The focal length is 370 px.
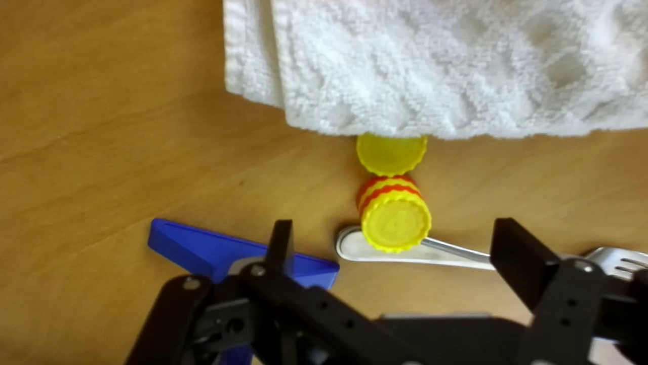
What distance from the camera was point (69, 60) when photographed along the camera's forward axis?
14.7cm

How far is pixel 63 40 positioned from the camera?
0.144m

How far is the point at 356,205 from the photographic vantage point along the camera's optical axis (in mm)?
189

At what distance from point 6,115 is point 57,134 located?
0.065 ft

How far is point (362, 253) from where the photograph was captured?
202 mm

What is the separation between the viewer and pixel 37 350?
0.238m

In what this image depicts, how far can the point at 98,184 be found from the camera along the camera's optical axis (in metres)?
0.177

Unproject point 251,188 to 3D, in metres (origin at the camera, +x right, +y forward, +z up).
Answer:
(-0.037, 0.182, -0.002)

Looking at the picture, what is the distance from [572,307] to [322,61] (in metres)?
0.101

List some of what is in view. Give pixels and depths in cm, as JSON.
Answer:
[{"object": "single yellow disc", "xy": [391, 151], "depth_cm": 16.8}, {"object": "fork", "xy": [614, 259], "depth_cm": 21.6}, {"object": "white towel", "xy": [435, 66], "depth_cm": 13.6}]

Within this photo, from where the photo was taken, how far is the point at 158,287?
0.703ft

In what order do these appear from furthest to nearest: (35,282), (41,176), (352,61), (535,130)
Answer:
1. (35,282)
2. (41,176)
3. (535,130)
4. (352,61)

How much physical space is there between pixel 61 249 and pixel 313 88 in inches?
6.53

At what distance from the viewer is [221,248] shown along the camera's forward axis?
18.6 centimetres

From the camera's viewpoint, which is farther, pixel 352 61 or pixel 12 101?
pixel 12 101

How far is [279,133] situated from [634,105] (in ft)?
0.461

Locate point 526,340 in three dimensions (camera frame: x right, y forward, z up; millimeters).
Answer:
(41, 77, -32)

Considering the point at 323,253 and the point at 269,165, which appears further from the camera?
the point at 323,253
